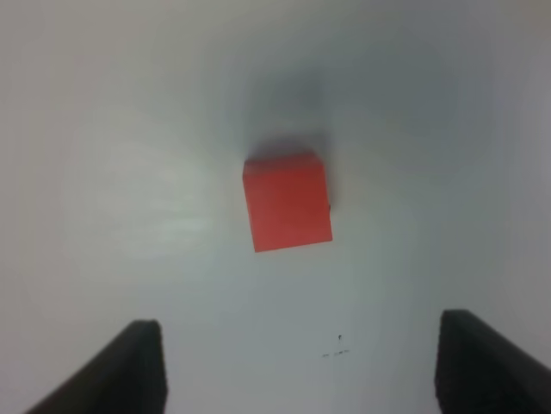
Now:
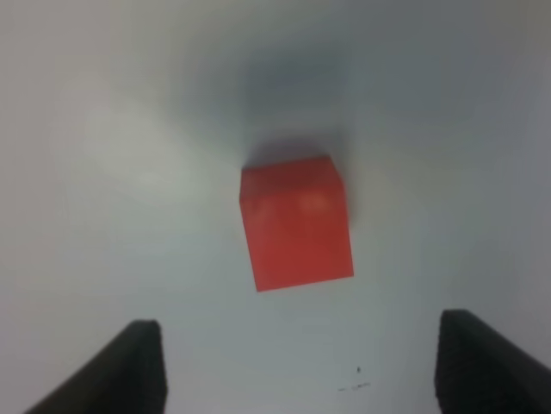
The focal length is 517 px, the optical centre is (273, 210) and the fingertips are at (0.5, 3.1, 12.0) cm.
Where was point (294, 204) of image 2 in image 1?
[285, 181]
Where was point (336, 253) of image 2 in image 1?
[318, 221]
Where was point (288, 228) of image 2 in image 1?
[281, 200]
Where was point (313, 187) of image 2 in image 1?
[301, 170]
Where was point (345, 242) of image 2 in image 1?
[326, 214]
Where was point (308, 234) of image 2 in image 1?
[296, 205]
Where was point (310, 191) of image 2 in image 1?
[298, 172]
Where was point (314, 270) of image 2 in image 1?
[301, 235]
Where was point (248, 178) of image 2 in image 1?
[249, 167]
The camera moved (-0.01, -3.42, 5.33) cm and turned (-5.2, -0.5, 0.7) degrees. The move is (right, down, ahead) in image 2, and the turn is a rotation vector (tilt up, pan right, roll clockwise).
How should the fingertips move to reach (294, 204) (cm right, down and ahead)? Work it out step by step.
In image 1: (285, 181)
Lens distortion: small
Without the rotation = (285, 181) rotated by (5.2, 0.5, -0.7) degrees = (289, 133)
Disparity in y = 133 - 204 = -71 px
Pixels from centre = 133 - 210 = -77 px
Depth = (focal length * move down - pixels from centre * move ahead) / disparity = (517 * (-3.42) - (-77) * 5.33) / (-71) = (-1768.14 - (-410.41)) / (-71) = -1357.73 / (-71) = 19.1 cm
Right of the camera = (x - centre x) * depth / focal length = (294 - 273) * 19.1 / 517 = 0.8 cm
Down from the camera = (y - centre y) * depth / focal length = (204 - 210) * 19.1 / 517 = -0.2 cm
From the fingertips = (right, down, depth) - fingertips = (0.8, -0.2, 19.1) - (0.5, 3.1, 12.0) = (0.3, -3.3, 7.1) cm
Between the fingers? no
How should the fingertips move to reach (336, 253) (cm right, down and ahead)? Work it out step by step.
In image 1: (318, 221)
Lens distortion: small
Without the rotation = (318, 221) rotated by (5.2, 0.5, -0.7) degrees = (323, 173)
Disparity in y = 173 - 253 = -80 px
Pixels from centre = 173 - 210 = -37 px
Depth = (focal length * move down - pixels from centre * move ahead) / disparity = (517 * (-3.42) - (-37) * 5.33) / (-80) = (-1768.14 - (-197.21)) / (-80) = -1570.93 / (-80) = 19.6 cm
Right of the camera = (x - centre x) * depth / focal length = (336 - 273) * 19.6 / 517 = 2.4 cm
Down from the camera = (y - centre y) * depth / focal length = (253 - 210) * 19.6 / 517 = 1.6 cm
From the fingertips = (right, down, depth) - fingertips = (2.4, 1.6, 19.6) - (0.5, 3.1, 12.0) = (1.9, -1.5, 7.6) cm
Between the fingers? no
